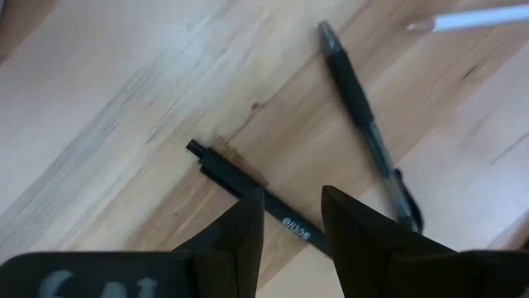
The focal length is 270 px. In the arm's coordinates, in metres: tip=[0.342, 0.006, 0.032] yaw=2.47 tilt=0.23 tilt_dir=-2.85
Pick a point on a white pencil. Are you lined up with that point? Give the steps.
White pencil: at (471, 20)
Spot straight below the gripper: (276, 174)
Offset right in the image ≈ 0.100 m
Offset up in the image ≈ 0.082 m
Image right, in the arm's axes = (cos(yaw), sin(yaw)) = (cos(2.47), sin(2.47)) = (-0.783, 0.622)
Image up, in the arm's axes = (-sin(yaw), cos(yaw)) = (-0.622, -0.783)
Move = offset right · image right + offset up · image up = 0.100 · (-0.783, 0.622) + 0.082 · (-0.622, -0.783) = (-0.129, -0.002) m
New position = tip + move = (0.342, 0.006) + (-0.129, -0.002) = (0.213, 0.004) m
Length of the move = √((-0.129)² + (-0.002)²) = 0.129 m
Lined up (within 0.02 m)? 0.129 ≥ 0.02, so no
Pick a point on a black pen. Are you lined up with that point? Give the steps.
Black pen: at (230, 172)
Spot straight below the gripper: (276, 174)
Offset right in the image ≈ -0.025 m
Offset up in the image ≈ 0.003 m
Image right, in the arm's axes = (cos(yaw), sin(yaw)) = (cos(2.47), sin(2.47)) = (-0.783, 0.622)
Image up, in the arm's axes = (-sin(yaw), cos(yaw)) = (-0.622, -0.783)
Move = offset right · image right + offset up · image up = -0.025 · (-0.783, 0.622) + 0.003 · (-0.622, -0.783) = (0.018, -0.018) m
New position = tip + move = (0.342, 0.006) + (0.018, -0.018) = (0.360, -0.012) m
Length of the move = √(0.018² + (-0.018)²) = 0.025 m
Lined up (within 0.02 m)? 0.025 ≥ 0.02, so no
